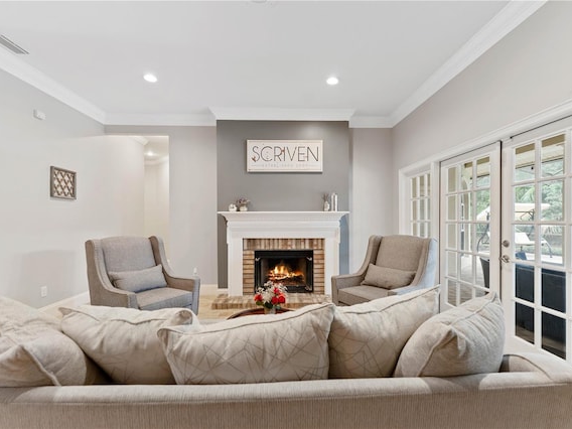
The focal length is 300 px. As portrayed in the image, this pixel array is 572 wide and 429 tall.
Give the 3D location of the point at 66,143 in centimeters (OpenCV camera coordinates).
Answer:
(-274, -89, 381)

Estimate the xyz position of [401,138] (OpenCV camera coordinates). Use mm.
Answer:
(1673, -1102, 4383)

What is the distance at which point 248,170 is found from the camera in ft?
14.4

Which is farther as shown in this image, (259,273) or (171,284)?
(259,273)

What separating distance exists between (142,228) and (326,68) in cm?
469

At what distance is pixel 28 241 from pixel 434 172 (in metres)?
4.53

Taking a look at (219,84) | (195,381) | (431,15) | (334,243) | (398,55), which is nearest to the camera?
(195,381)

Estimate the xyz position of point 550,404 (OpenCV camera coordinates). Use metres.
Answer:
(0.72, 0.52, 0.82)

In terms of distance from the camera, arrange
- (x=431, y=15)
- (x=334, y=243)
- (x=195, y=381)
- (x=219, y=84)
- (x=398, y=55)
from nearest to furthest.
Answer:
(x=195, y=381) → (x=431, y=15) → (x=398, y=55) → (x=219, y=84) → (x=334, y=243)

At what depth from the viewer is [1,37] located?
2619mm

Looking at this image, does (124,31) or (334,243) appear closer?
(124,31)

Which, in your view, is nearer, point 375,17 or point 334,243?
point 375,17

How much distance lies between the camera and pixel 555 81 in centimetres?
194

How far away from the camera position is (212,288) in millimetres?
4617

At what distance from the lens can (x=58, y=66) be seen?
3114mm

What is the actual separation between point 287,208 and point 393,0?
2787 mm

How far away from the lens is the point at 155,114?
14.8ft

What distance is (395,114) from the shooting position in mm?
4423

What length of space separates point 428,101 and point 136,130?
405cm

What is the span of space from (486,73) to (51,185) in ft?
15.1

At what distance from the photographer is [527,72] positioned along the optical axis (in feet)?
7.09

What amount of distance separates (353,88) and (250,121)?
155 centimetres

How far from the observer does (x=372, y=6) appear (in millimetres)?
2230
